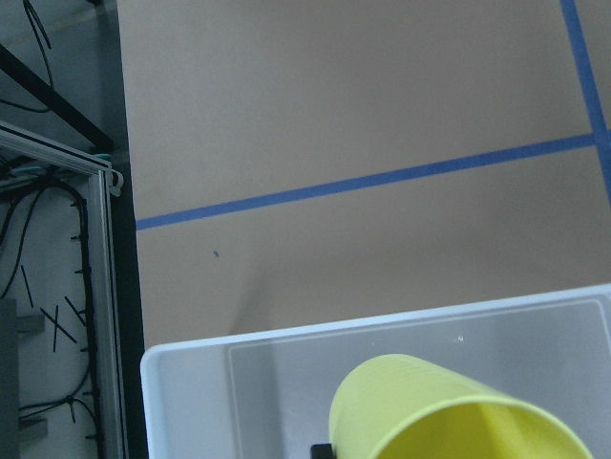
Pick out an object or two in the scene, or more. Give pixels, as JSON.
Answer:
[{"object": "small yellow cup", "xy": [448, 421]}, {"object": "translucent white box", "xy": [190, 357]}]

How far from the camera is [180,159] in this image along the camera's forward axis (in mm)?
417

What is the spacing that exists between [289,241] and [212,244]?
72 mm

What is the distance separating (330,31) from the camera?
15.52 inches

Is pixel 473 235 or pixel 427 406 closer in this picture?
pixel 427 406

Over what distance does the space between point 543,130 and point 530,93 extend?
0.104ft

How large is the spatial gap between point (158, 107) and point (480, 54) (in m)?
0.293

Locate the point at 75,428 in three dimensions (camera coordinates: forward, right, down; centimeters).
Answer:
(125.0, -65.0, 55.5)

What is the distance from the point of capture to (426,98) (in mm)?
367

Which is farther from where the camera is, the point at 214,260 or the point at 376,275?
the point at 214,260

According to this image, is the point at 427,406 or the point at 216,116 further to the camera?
the point at 216,116

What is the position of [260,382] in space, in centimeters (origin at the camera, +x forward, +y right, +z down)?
(37.3, -3.8, 12.7)

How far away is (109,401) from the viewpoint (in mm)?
1229

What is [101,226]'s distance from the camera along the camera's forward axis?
4.242 feet

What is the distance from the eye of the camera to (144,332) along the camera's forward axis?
0.407 m

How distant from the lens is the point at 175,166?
41.8cm

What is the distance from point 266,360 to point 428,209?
183 millimetres

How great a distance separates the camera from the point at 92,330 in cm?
126.1
